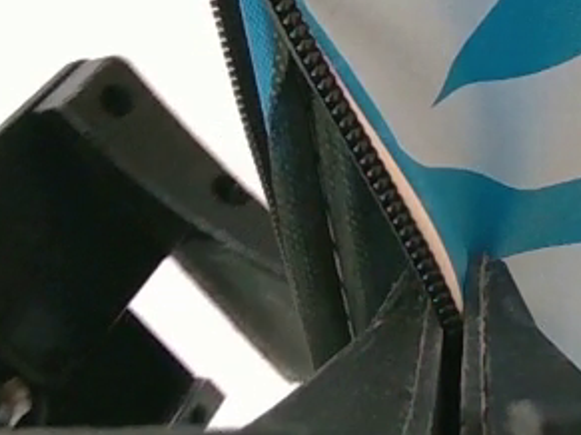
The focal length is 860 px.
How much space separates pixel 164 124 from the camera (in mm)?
207

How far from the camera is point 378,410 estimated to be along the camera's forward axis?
84 millimetres

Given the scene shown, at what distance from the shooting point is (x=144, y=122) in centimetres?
20.4

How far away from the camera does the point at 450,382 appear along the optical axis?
0.094 m

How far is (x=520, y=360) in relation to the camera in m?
0.095

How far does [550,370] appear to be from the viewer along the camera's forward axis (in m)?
0.091

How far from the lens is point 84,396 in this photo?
0.218 meters

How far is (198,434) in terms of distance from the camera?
36mm
